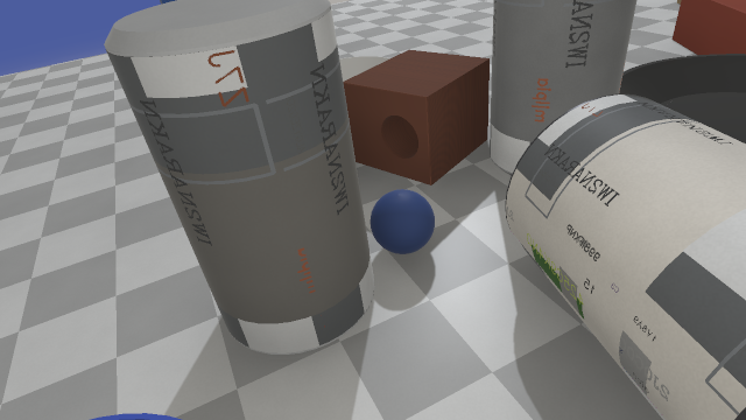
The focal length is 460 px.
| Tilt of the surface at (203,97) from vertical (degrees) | 0 |
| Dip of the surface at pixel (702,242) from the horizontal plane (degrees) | 37 |
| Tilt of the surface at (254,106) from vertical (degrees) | 0 |
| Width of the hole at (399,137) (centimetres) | 3 |
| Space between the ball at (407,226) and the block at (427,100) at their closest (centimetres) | 4 |
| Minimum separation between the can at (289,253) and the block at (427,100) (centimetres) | 7 |
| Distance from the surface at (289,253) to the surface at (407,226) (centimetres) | 7 |
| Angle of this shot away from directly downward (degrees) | 56 |
